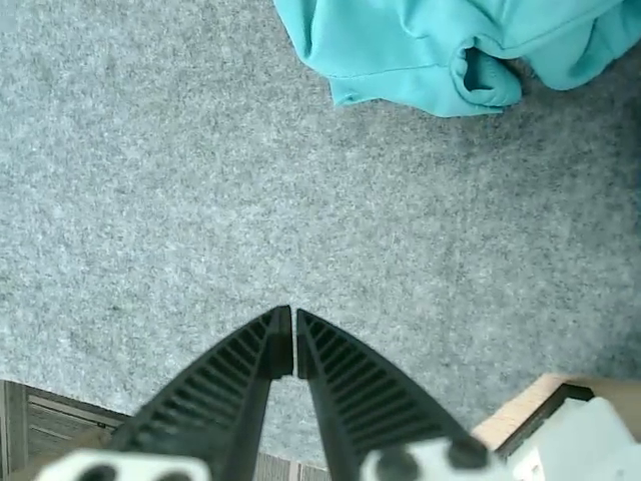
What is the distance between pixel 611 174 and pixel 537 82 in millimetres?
55

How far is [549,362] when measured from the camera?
0.229 metres

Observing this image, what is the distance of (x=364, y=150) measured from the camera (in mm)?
245

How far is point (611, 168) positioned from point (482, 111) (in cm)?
6.8

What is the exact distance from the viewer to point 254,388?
0.100 metres

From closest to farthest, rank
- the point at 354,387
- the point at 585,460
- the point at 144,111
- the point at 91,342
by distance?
the point at 354,387 → the point at 585,460 → the point at 144,111 → the point at 91,342

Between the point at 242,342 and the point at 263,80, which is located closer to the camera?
the point at 242,342

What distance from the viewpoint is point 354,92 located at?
23.0 centimetres

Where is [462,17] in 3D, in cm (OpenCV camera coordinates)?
(5.8, -9.1, 18.4)

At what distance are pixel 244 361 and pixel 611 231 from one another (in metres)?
0.193

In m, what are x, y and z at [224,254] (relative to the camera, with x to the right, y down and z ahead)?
(-0.058, 0.007, 0.279)

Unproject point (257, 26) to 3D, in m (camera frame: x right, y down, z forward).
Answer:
(-0.034, -0.120, 0.253)

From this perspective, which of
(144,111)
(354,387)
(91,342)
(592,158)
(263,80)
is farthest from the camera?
(91,342)

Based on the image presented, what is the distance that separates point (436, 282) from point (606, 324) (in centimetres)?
8.2

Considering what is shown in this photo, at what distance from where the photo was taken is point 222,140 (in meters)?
0.269

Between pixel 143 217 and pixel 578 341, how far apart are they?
259mm

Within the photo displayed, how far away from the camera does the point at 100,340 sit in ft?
1.045

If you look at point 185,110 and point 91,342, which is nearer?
point 185,110

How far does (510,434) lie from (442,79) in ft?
0.611

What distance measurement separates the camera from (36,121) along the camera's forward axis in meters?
0.309

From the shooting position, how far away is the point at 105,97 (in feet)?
0.951

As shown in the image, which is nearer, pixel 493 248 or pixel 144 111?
pixel 493 248

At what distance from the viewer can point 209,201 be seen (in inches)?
10.92
